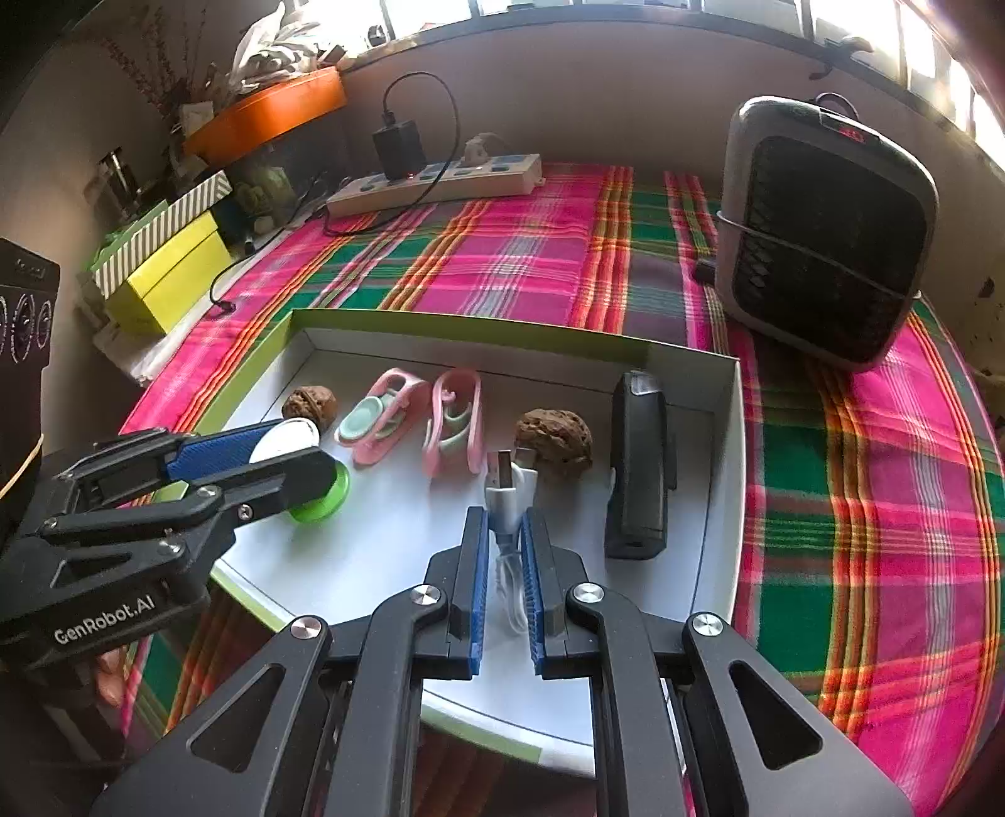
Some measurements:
Input: If the walnut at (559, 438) and the orange planter were both pushed rightward across the camera's view, which of the orange planter or the walnut would be in the lead?
Output: the walnut
Input: Which way should a virtual pan shift the view, right or left, so that the orange planter drifts toward the edge?
Output: right
Input: A laser rangefinder at the camera fires one pulse that strikes both the orange planter and the walnut. Does the reflection off the orange planter come back later?
Output: yes
